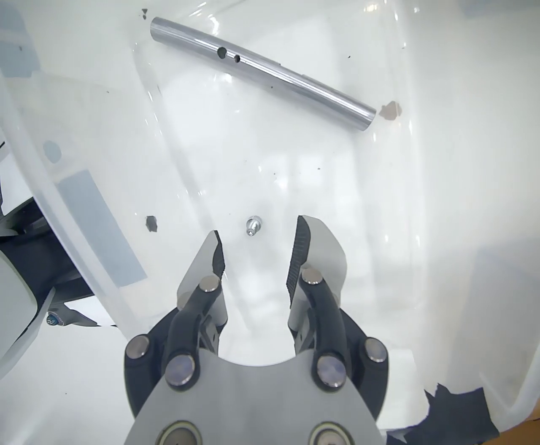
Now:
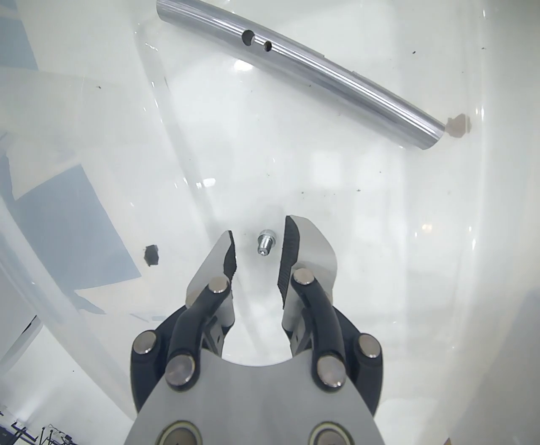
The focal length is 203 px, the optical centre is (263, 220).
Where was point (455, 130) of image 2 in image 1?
[389, 115]
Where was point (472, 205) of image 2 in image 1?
[411, 175]
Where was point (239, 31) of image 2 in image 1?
[215, 48]
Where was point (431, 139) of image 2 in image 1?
[366, 121]
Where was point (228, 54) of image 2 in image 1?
[207, 66]
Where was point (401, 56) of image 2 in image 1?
[340, 61]
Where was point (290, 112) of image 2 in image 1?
[258, 108]
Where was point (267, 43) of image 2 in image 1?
[236, 56]
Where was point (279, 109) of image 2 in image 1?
[249, 106]
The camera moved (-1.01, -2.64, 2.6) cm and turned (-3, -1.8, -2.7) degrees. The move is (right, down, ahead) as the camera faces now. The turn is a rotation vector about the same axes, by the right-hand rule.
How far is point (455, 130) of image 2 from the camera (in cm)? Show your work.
Match in image 1: (389, 115)
Lens distortion: too large to triangulate
Depth ≈ 10.2 cm
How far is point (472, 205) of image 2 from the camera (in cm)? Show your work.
Match in image 1: (411, 175)
Lens distortion: too large to triangulate
Depth ≈ 11.5 cm
